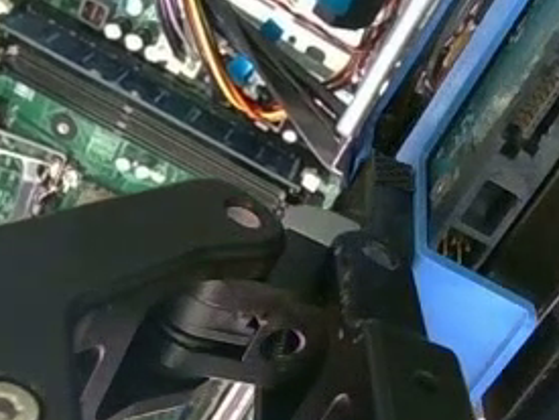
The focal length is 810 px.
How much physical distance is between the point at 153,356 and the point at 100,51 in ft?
0.874

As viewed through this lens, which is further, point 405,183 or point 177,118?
point 177,118

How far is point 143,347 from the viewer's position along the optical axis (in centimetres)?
10.7

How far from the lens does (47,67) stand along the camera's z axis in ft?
1.196

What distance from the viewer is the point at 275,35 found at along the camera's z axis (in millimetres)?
304

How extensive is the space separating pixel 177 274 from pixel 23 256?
0.019 meters

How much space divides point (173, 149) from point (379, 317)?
0.904 feet

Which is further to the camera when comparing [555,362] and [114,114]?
[114,114]

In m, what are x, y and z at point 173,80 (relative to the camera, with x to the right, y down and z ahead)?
(-0.043, -0.054, 0.353)

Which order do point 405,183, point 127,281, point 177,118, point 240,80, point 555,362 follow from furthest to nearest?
point 177,118, point 240,80, point 405,183, point 555,362, point 127,281

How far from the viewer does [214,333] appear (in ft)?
0.356

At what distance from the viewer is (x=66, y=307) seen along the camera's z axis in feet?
0.281

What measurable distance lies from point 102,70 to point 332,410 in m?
0.279

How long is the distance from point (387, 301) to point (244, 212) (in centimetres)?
2.4

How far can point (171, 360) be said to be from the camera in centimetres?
10.8

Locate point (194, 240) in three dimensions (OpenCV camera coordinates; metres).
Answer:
(-0.011, 0.004, 0.105)

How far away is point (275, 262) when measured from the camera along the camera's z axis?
0.116 metres

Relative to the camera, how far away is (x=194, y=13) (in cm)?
29.3

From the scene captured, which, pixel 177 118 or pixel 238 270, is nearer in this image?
pixel 238 270

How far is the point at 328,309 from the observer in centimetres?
11.2

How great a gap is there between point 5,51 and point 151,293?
11.46 inches

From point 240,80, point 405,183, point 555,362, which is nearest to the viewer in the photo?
point 555,362

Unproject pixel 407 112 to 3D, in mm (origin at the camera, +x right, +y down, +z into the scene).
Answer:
(33, -25, 207)
